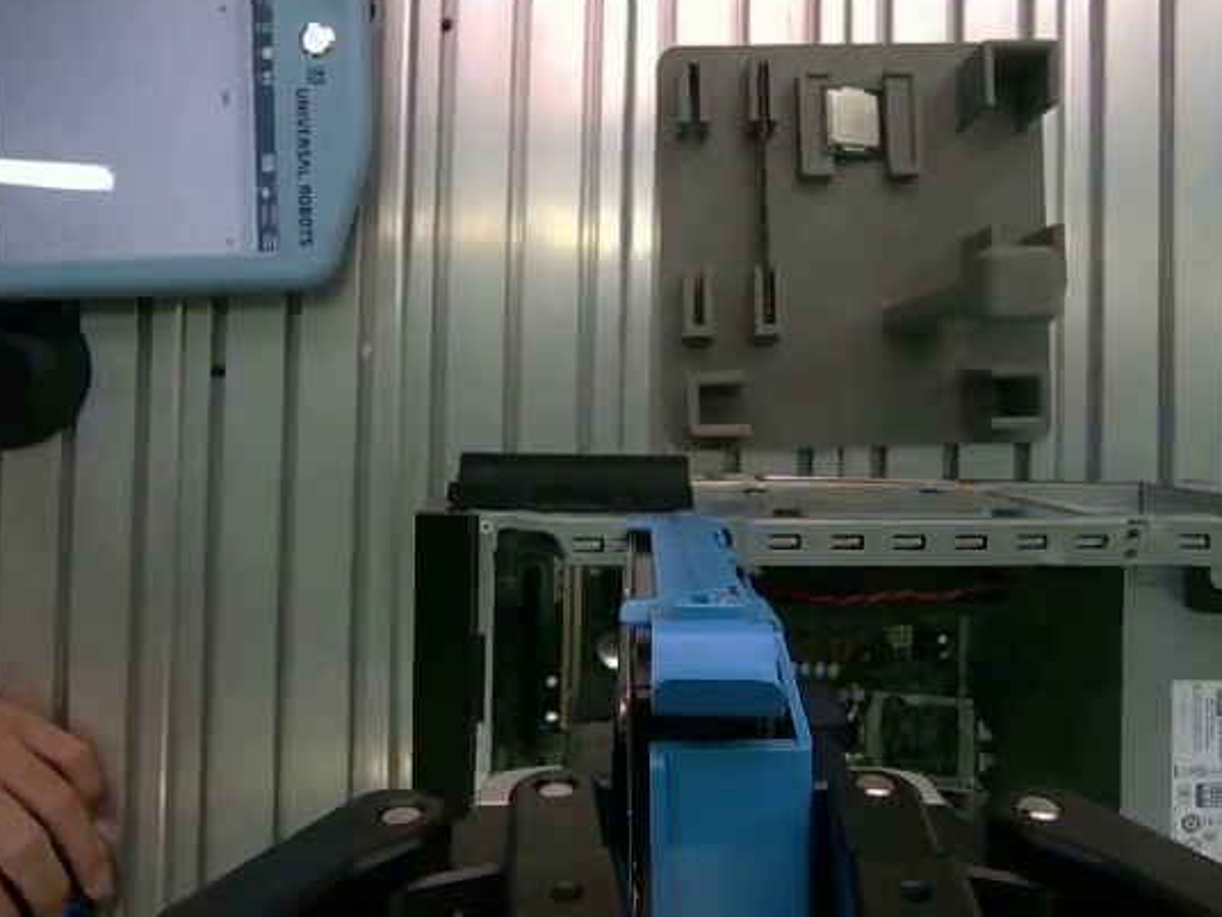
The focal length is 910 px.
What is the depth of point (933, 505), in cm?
36.2
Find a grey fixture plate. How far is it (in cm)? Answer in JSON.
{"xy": [849, 391], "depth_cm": 48.4}
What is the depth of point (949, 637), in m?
0.470
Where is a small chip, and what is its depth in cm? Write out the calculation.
Location: (849, 117)
Edge pixels: (852, 87), (852, 153)
Size in pixels = 153 - 87 = 66 px
Actual size: about 3.5 cm
Distance from the camera = focal length * actual size / size in pixels = 910 * 3.5 / 66 = 48.3 cm
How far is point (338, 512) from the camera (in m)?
0.488
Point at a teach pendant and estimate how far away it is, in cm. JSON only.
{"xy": [121, 49], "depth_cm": 46.1}
